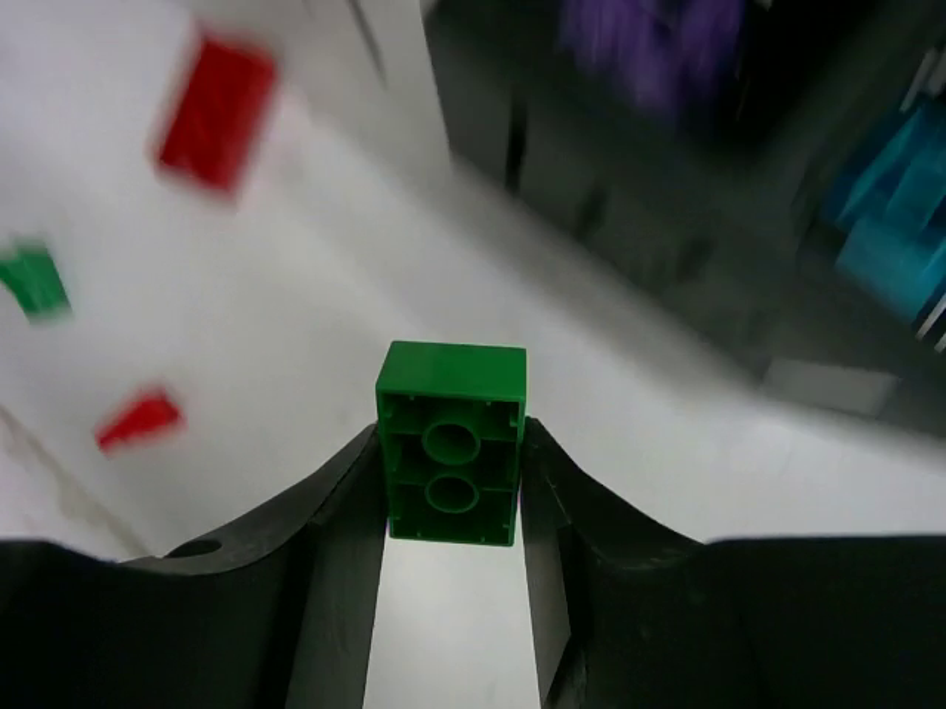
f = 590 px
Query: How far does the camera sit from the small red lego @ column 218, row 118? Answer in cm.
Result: 25.8 cm.
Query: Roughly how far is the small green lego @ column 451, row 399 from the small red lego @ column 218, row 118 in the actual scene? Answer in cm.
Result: My estimate is 20.5 cm.
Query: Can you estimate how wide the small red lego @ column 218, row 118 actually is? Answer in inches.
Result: 1.4 in
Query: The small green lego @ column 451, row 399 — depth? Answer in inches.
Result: 5.1 in, roughly.
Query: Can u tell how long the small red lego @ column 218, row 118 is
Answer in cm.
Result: Approximately 6.3 cm.
